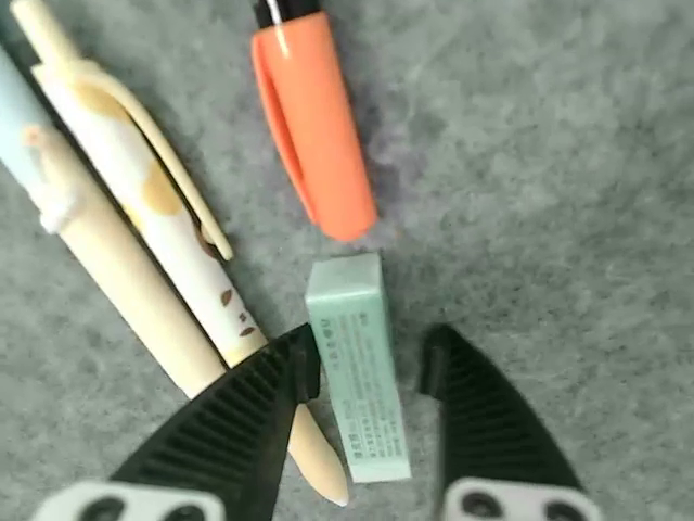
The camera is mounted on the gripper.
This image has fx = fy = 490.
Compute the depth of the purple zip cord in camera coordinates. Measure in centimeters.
Can't see any purple zip cord.
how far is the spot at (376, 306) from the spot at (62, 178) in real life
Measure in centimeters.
6.7 centimeters.
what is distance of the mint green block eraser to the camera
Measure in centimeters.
10.9 centimeters.
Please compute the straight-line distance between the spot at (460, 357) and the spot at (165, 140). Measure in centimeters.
7.6 centimeters.
